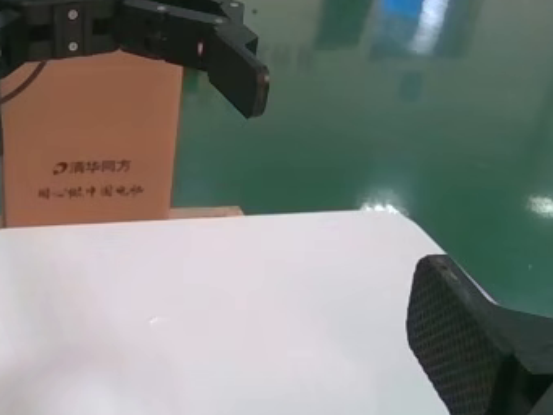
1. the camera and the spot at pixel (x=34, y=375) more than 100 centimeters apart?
no
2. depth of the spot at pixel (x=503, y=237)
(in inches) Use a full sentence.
The spot at pixel (x=503, y=237) sits 94.8 inches from the camera.
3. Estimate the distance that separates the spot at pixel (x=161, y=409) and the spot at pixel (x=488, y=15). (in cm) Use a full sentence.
A straight line from the spot at pixel (x=161, y=409) to the spot at pixel (x=488, y=15) would be 428.6 centimeters long.
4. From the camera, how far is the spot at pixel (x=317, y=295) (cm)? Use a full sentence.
In this image, the depth of the spot at pixel (x=317, y=295) is roughly 80.0 centimeters.
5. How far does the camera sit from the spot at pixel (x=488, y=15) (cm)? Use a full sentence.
Relative to the camera, the spot at pixel (x=488, y=15) sits at a depth of 449.1 centimeters.
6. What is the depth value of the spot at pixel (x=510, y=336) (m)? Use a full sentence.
Seen from the camera, the spot at pixel (x=510, y=336) lies at a depth of 0.124 meters.
